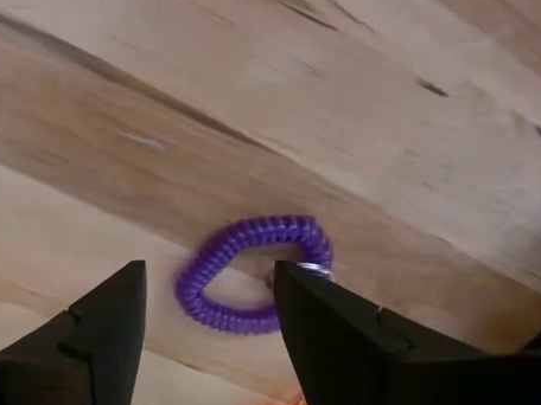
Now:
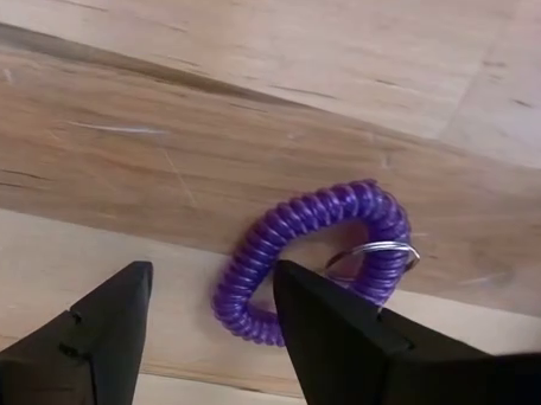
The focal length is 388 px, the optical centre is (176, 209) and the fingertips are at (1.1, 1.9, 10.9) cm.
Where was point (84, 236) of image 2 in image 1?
[88, 213]
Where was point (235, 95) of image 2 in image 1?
[224, 132]
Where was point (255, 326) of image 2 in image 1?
[204, 309]
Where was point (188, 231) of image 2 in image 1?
[167, 226]
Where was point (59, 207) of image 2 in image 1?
[75, 186]
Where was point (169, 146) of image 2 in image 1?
[168, 158]
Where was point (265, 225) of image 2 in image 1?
[227, 233]
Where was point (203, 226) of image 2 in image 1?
[178, 224]
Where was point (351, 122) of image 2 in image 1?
[305, 171]
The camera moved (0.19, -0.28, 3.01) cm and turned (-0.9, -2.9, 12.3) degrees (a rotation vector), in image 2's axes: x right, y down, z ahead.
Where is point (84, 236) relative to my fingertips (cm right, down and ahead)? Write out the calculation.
In image 1: (88, 213)
Lens distortion: small
Corrected for the turn = (88, 213) rotated by (0.9, 2.9, -12.3) degrees = (110, 223)
Disparity in x = 110 - 84 = 26 px
Pixels from centre = 110 - 176 = -66 px
Depth = (focal length * move right - pixels from centre * move ahead) / disparity = (388 * 0.19 - (-66) * 3.01) / 26 = (73.72 - (-198.66)) / 26 = 272.38 / 26 = 10.5 cm
Right of the camera = (x - centre x) * depth / focal length = (84 - 176) * 10.5 / 388 = -2.5 cm
Down from the camera = (y - centre y) * depth / focal length = (236 - 209) * 10.5 / 388 = 0.7 cm
From the fingertips = (right, down, depth) - fingertips = (-2.5, 0.7, 10.5) - (1.1, 1.9, 10.9) = (-3.6, -1.2, -0.4) cm
Would closing now pinch that exact spot? maybe
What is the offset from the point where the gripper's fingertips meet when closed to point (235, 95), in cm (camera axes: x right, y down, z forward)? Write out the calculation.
In image 1: (224, 132)
Lens distortion: small
Corrected for the turn = (224, 132) rotated by (0.9, 2.9, -12.3) degrees = (226, 115)
Disparity in y = 115 - 95 = 20 px
Pixels from centre = 115 - 209 = -94 px
Depth = (focal length * move down - pixels from centre * move ahead) / disparity = (388 * (-0.28) - (-94) * 3.01) / 20 = (-108.64 - (-282.94)) / 20 = 174.3 / 20 = 8.7 cm
Right of the camera = (x - centre x) * depth / focal length = (235 - 176) * 8.7 / 388 = 1.3 cm
Down from the camera = (y - centre y) * depth / focal length = (95 - 209) * 8.7 / 388 = -2.6 cm
From the fingertips = (right, down, depth) - fingertips = (1.3, -2.6, 8.7) - (1.1, 1.9, 10.9) = (0.2, -4.5, -2.2) cm
Would closing now pinch that exact spot? no
